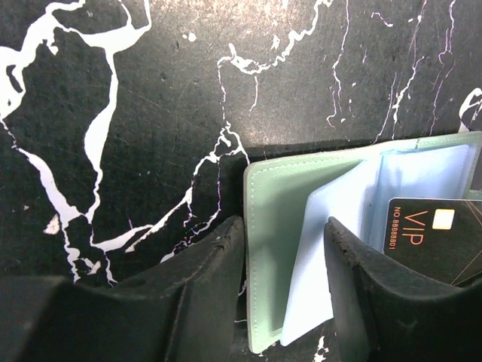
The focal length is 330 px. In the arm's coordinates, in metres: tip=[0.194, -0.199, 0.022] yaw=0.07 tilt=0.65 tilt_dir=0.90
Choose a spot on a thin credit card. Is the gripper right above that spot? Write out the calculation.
Thin credit card: at (442, 231)
Going straight down, the gripper lands at: (277, 217)
Gap right in the picture ≈ 0.071 m
Gap up in the picture ≈ -0.008 m
Picture right, in the arm's axes = (cos(yaw), sin(yaw)) = (cos(0.07), sin(0.07)) = (0.998, 0.070)
Picture up, in the arm's axes = (-sin(yaw), cos(yaw)) = (-0.070, 0.998)
Move = gap right · picture right + gap up · picture up = 0.071 · (0.998, 0.070) + (-0.008) · (-0.070, 0.998) = (0.071, -0.003) m
Goal = tip + move = (0.194, -0.199) + (0.071, -0.003) = (0.265, -0.202) m
Distance to move = √(0.071² + (-0.003)²) = 0.071 m
Lined up (within 0.02 m)? 0.071 ≥ 0.02, so no
